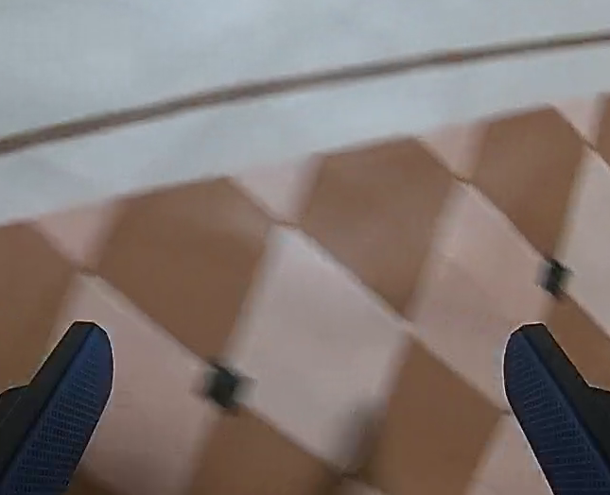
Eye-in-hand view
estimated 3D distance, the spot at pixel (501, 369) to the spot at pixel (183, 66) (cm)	14.6
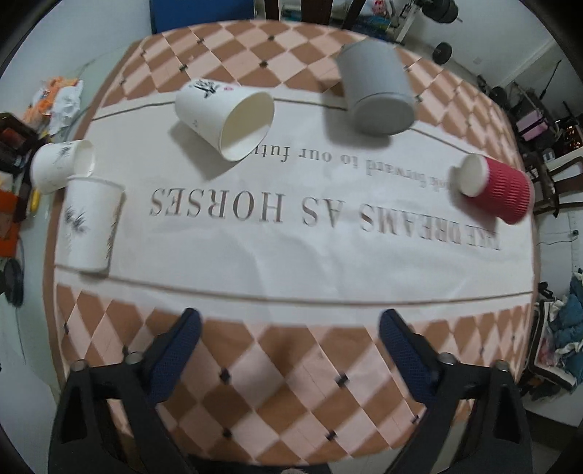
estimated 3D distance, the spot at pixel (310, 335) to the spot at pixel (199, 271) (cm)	12.4
